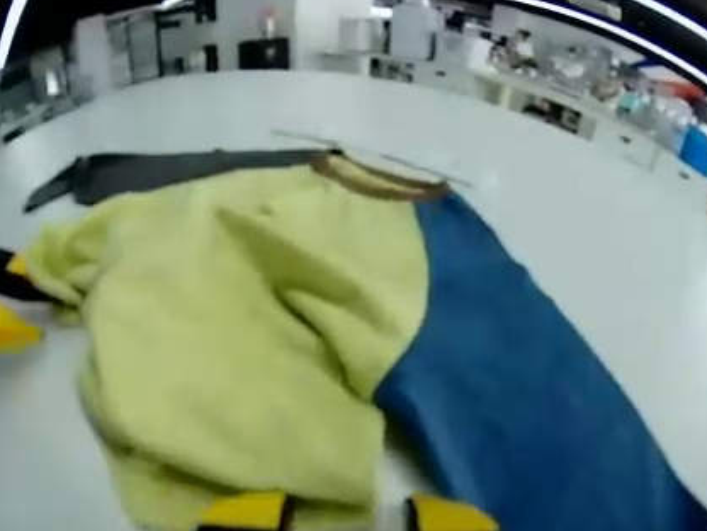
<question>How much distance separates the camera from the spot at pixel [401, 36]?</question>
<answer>I'd estimate 202.6 cm.</answer>
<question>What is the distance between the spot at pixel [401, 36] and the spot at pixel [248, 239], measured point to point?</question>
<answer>Best guess: 242.4 cm.</answer>
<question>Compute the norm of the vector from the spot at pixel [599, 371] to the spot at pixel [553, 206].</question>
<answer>roughly 22.2 cm</answer>
